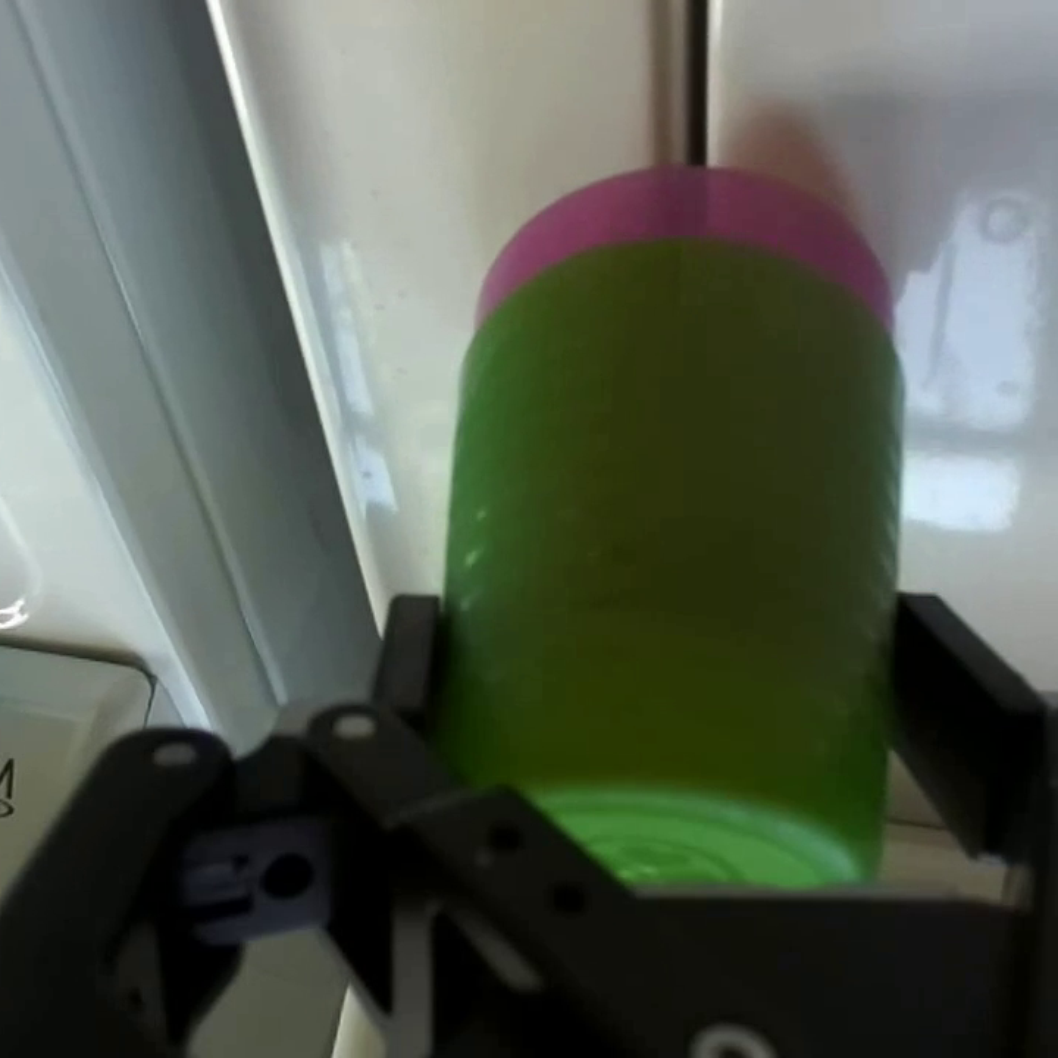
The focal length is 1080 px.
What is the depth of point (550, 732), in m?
0.134
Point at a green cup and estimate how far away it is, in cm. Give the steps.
Location: (673, 501)
Edge pixels: (449, 515), (896, 538)
Size in pixels = √((896 - 449)² + (538 - 515)²) = 448 px
Physical size ≈ 6.4 cm
Distance from the camera = focal length × physical size / size in pixels = 1080 × 6.4 / 448 = 15.4 cm
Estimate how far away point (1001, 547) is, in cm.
23.3
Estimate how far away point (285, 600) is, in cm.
41.1
